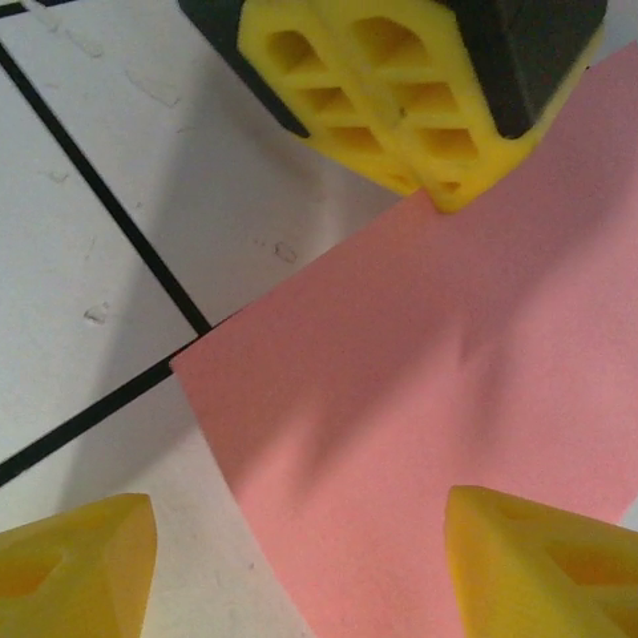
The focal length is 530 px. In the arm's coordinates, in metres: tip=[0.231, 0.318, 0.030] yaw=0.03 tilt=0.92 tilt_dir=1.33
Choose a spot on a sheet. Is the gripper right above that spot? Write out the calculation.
Sheet: at (485, 372)
Spot straight below the gripper: (269, 523)
Error right in the picture ≈ 0.053 m
Error up in the picture ≈ 0.034 m
Picture right, in the arm's axes = (cos(yaw), sin(yaw)) = (cos(0.03), sin(0.03)) = (1.000, 0.030)
Picture up, in the arm's axes = (-sin(yaw), cos(yaw)) = (-0.030, 1.000)
Move = error right × picture right + error up × picture up = 0.053 × (1.000, 0.030) + 0.034 × (-0.030, 1.000) = (0.052, 0.036) m
New position = tip + move = (0.231, 0.318) + (0.052, 0.036) = (0.283, 0.354) m
Length of the move = √(0.052² + 0.036²) = 0.063 m
Lined up (within 0.02 m)? 0.063 ≥ 0.02, so no
